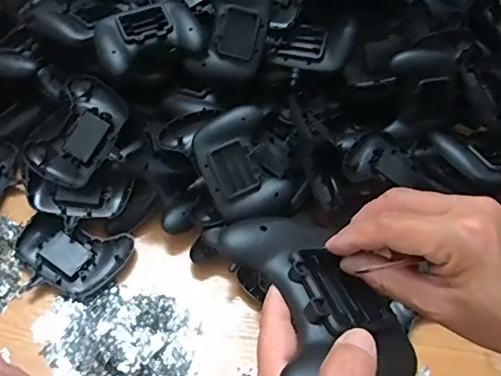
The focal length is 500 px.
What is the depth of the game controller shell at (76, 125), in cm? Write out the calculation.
Edges: (109, 87), (46, 179)
Real span ≈ 13.4 cm
Apparent span = sqrt((109 - 46)^2 + (179 - 87)^2) = 112 px
Depth = focal length * real span / apparent span = 500 * 13.4 / 112 = 59.8 cm
